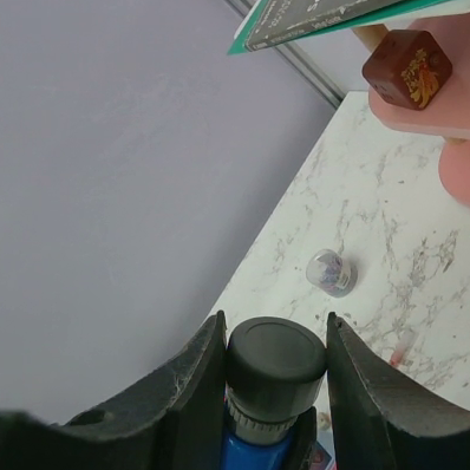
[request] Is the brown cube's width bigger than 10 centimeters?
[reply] nope
